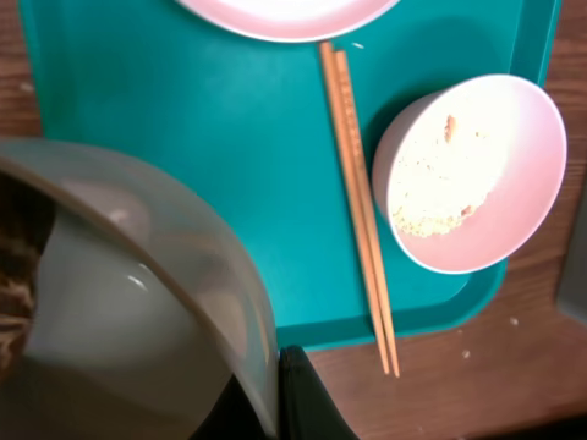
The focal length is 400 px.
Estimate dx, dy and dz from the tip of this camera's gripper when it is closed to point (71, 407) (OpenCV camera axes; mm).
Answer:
(-57, 19, 12)

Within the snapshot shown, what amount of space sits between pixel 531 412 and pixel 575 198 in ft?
0.750

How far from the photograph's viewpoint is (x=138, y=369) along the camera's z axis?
0.370ft

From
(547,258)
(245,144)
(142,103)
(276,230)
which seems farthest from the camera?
(547,258)

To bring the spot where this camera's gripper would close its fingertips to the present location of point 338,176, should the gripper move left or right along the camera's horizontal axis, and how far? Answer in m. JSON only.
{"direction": "right", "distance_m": 0.034}

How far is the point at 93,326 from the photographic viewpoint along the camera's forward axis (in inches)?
4.35

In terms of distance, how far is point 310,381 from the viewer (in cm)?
7.2

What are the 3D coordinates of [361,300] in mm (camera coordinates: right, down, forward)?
(51, 61, 304)

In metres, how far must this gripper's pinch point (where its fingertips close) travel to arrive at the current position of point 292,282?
0.191

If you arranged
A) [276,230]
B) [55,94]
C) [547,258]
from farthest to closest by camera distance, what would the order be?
[547,258] → [276,230] → [55,94]

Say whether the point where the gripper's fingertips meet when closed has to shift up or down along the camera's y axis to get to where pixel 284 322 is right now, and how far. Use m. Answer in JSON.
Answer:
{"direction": "down", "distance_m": 0.042}

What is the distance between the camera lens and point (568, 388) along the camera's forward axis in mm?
408

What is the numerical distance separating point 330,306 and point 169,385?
0.654ft

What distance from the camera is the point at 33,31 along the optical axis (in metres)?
0.186

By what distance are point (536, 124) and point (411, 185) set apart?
82mm

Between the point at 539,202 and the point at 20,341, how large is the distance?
0.286m

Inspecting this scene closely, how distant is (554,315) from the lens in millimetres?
368

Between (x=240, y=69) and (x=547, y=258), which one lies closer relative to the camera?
(x=240, y=69)

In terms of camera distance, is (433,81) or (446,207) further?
(446,207)

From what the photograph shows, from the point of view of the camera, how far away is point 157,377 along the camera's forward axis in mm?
112

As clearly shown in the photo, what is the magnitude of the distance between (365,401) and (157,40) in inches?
12.60

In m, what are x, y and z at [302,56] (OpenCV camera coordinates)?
(0.005, -0.096, 0.234)

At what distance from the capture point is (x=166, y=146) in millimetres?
232

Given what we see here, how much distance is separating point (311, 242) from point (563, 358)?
0.975 ft

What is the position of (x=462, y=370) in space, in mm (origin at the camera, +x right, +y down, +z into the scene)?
(153, 137, 364)

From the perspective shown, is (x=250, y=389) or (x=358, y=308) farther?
(x=358, y=308)

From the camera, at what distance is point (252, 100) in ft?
0.772
